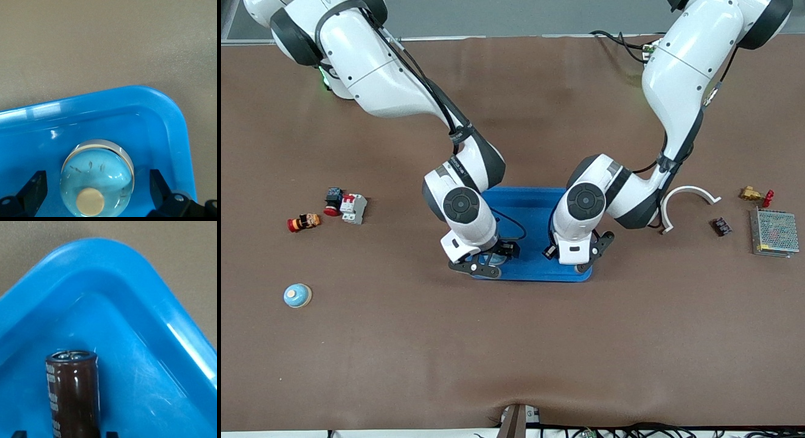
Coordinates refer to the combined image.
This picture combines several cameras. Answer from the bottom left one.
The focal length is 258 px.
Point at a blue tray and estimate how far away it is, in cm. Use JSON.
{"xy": [0, 336], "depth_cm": 12.7}
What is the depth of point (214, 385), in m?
0.132
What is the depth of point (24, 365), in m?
0.160
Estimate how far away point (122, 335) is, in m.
0.156
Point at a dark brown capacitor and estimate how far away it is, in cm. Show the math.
Position in the image: (73, 405)
Endpoints: (50, 408), (99, 406)
Size in pixels = sqrt((99 - 50)^2 + (408 - 406)^2) = 49 px
Actual size ≈ 2.7 cm
Depth = focal length * actual size / size in pixels = 258 * 2.7 / 49 = 14.2 cm
